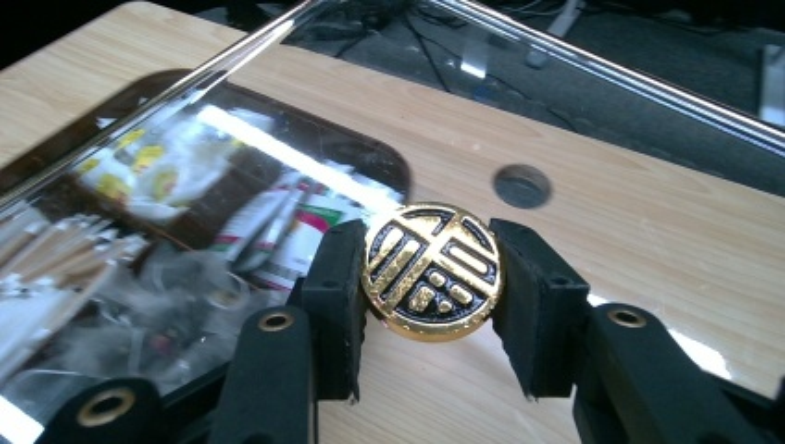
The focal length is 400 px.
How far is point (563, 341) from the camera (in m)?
0.07
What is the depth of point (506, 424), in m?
0.23
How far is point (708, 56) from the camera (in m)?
1.56
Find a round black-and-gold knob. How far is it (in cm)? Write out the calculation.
Location: (432, 261)
Edges: (432, 204), (432, 341)
Apparent size = 341 − 204 = 137 px
True size ≈ 3.1 cm
Depth = focal length × true size ÷ apparent size = 400 × 3.1 ÷ 137 = 9.1 cm
